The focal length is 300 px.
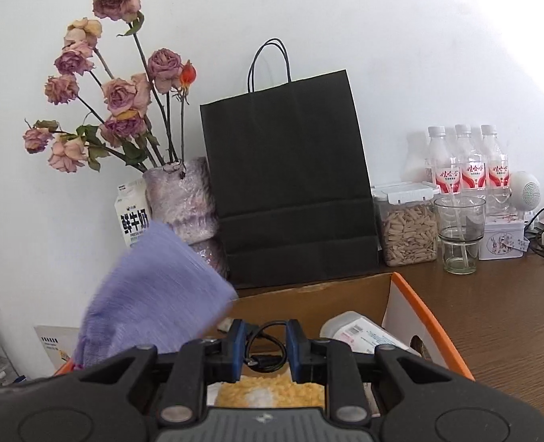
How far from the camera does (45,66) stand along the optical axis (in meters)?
0.61

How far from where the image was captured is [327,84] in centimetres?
42.0

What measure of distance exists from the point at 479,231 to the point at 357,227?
0.663 ft

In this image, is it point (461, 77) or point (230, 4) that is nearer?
point (461, 77)

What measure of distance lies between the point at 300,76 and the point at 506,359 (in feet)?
1.80

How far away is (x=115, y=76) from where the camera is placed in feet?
1.92

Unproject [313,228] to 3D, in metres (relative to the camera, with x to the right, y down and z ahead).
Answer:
(0.067, 0.012, 0.477)

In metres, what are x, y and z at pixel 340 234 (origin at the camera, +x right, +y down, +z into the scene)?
(0.109, 0.020, 0.468)

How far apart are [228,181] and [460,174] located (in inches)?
16.55

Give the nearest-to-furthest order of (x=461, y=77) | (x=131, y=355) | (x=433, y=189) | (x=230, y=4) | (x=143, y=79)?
1. (x=131, y=355)
2. (x=143, y=79)
3. (x=433, y=189)
4. (x=461, y=77)
5. (x=230, y=4)

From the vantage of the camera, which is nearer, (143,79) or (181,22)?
(143,79)

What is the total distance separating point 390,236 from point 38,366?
154.6cm

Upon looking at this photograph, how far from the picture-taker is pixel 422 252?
453 millimetres

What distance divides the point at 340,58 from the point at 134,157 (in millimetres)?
429

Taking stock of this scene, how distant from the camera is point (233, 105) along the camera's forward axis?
472 millimetres

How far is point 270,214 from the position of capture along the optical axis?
486 mm

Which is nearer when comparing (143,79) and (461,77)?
(143,79)

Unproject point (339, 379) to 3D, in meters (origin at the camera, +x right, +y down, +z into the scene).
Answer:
(0.018, 0.040, 0.067)

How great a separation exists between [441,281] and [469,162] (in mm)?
246

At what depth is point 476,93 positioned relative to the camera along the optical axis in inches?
18.17

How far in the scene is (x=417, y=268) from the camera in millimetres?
444

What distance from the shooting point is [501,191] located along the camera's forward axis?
451mm

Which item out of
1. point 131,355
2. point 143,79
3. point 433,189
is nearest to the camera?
point 131,355
